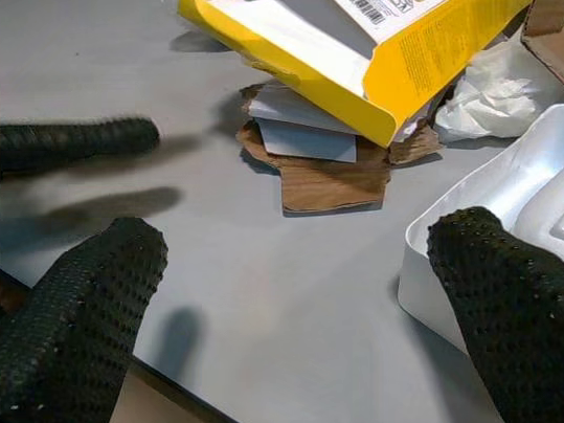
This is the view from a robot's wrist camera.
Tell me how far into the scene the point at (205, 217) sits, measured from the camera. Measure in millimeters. 167
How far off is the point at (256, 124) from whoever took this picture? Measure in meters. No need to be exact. 0.20
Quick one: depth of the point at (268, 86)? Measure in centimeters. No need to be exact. 19
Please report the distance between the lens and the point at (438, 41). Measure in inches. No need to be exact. 7
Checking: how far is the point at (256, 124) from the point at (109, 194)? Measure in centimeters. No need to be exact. 8
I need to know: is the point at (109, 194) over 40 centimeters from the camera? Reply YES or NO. NO
